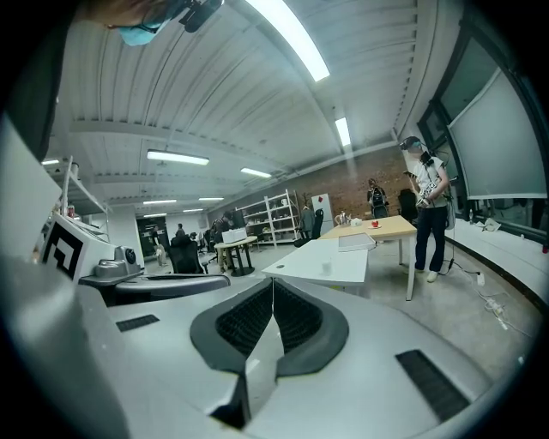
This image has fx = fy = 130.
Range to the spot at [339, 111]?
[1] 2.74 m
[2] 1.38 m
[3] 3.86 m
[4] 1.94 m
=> [4]
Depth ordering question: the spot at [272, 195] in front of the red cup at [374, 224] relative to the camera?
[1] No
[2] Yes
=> [1]
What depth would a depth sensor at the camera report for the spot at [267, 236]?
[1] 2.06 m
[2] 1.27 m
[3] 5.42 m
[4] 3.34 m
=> [3]
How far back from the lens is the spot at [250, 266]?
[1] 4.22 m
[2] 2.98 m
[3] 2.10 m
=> [2]
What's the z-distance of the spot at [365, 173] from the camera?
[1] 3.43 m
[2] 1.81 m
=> [1]
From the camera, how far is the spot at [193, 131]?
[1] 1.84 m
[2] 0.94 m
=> [1]
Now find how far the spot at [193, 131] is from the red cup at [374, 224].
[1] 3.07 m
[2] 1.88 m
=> [1]
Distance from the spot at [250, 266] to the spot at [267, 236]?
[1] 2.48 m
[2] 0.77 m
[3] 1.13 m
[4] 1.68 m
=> [1]
